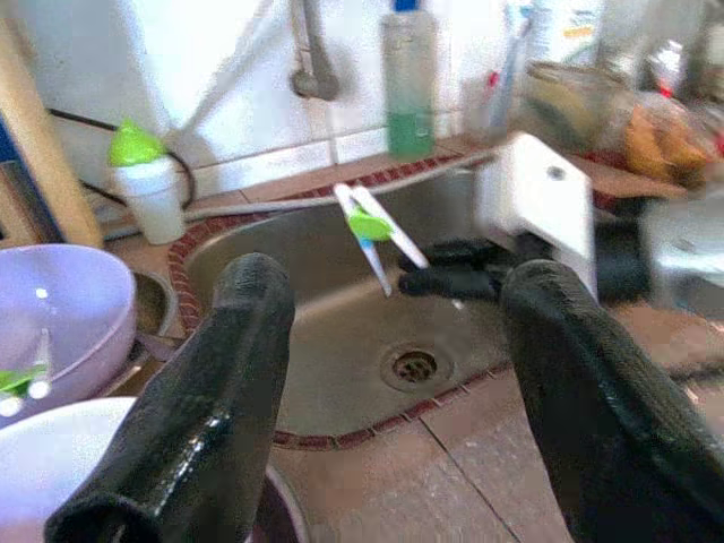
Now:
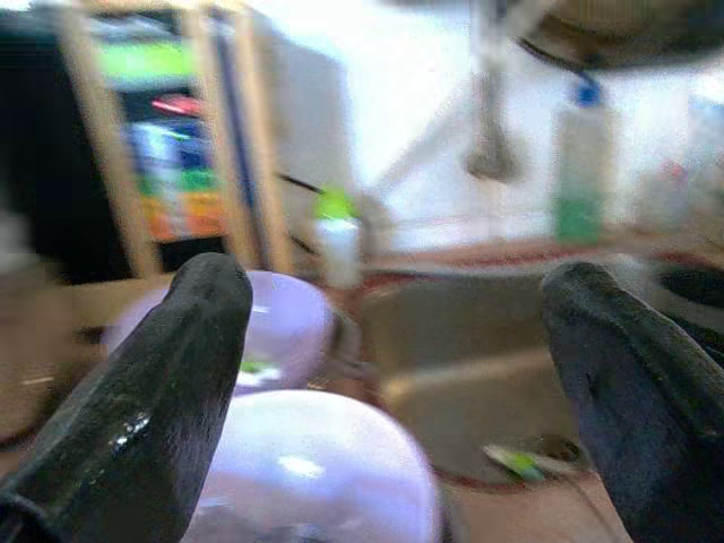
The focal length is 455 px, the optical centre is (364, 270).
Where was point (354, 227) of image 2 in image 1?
[167, 169]
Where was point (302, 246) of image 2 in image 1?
[109, 199]
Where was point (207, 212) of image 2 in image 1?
out of view
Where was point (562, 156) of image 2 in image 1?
[390, 70]
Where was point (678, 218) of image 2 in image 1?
[501, 127]
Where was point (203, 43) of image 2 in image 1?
out of view
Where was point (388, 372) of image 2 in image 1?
hidden
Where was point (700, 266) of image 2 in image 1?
hidden
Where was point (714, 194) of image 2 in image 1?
[528, 100]
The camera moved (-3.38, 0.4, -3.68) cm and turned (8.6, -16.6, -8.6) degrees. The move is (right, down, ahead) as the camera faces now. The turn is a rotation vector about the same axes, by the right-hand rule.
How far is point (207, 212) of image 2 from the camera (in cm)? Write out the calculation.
Same point in image 1: out of view, so can't triangulate
Depth by eye ≈ 40.5 cm
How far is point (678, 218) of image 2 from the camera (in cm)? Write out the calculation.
Same point in image 1: (501, 127)
Lens distortion: small
With the camera's turn undone = (501, 127) rotated by (-8.6, 16.6, 8.6) degrees = (673, 219)
Shift in x = 673 − 678 = -5 px, too small to triangulate
Depth by eye ≈ 58.6 cm
